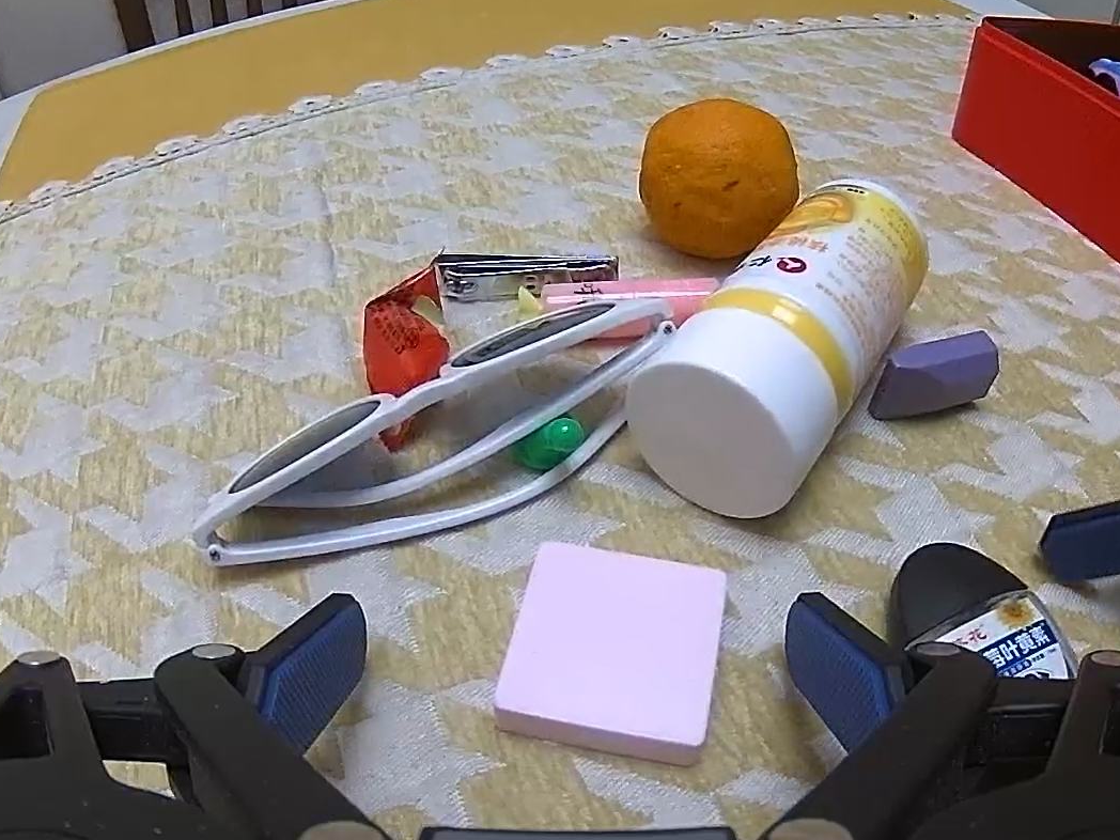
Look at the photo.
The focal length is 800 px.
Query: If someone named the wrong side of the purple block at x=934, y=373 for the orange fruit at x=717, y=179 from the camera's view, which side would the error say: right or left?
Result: Right.
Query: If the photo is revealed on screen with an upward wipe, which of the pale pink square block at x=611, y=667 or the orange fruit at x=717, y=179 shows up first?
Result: The pale pink square block.
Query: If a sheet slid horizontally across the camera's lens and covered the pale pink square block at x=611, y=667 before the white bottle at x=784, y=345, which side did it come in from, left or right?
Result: Left.
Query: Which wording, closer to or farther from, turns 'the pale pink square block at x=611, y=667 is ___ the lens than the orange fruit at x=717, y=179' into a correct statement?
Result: Closer to.
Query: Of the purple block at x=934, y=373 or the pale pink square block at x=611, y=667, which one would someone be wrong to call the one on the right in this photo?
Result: The pale pink square block.
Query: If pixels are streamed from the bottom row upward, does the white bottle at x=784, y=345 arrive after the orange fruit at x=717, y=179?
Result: No.
